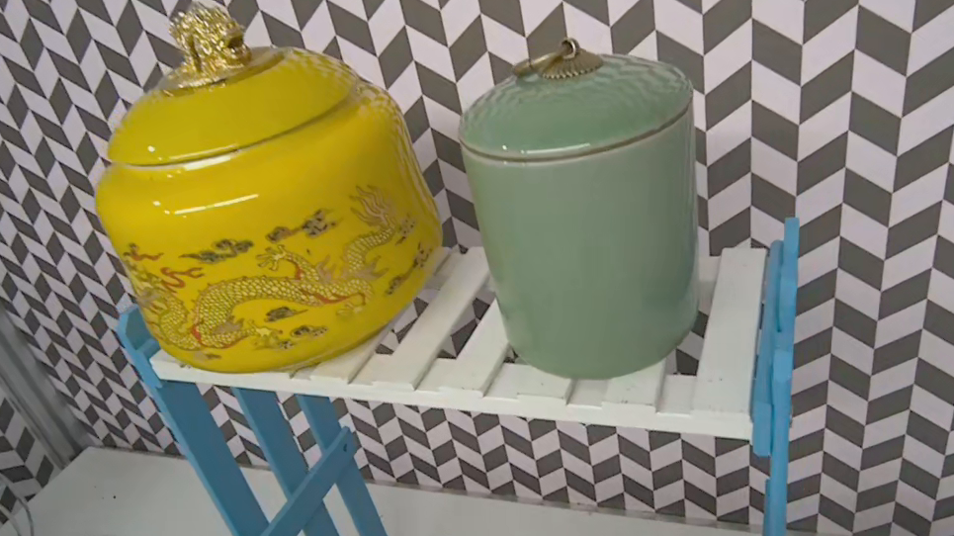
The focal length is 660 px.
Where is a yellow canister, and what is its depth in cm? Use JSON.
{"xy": [264, 202], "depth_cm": 23.3}
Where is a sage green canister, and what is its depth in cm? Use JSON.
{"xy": [580, 143], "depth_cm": 19.3}
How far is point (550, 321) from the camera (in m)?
0.231
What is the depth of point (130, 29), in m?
0.457
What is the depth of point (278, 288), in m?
0.246
